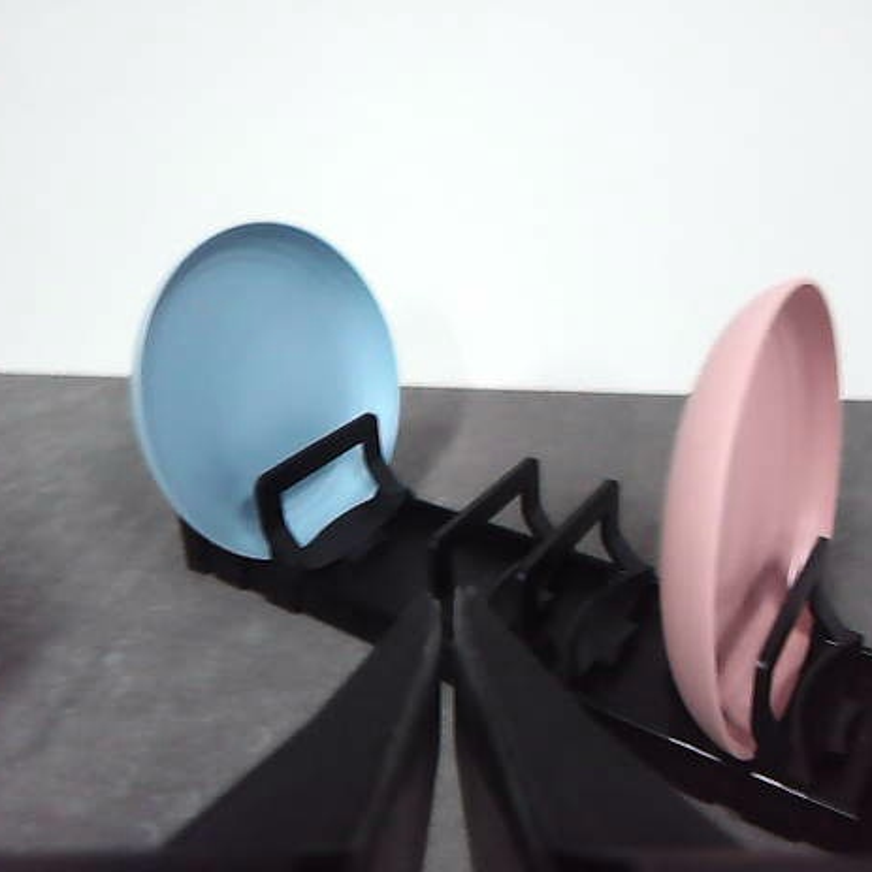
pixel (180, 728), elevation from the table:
0.0 cm.
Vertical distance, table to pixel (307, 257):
17.1 cm.
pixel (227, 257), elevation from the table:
18.3 cm.
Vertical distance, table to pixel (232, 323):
14.4 cm.
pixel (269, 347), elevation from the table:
12.3 cm.
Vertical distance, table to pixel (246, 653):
0.0 cm.
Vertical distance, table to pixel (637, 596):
1.8 cm.
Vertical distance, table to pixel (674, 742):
2.2 cm.
